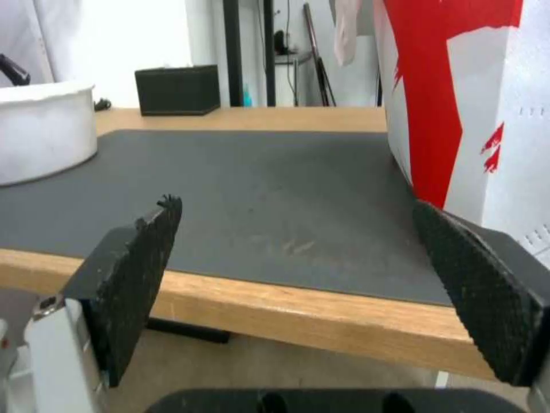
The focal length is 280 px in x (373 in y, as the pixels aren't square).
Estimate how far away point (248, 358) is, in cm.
116.0
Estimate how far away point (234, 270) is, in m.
0.245
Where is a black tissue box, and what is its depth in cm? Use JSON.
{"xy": [182, 90], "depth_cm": 76.3}
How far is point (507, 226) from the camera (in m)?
0.195
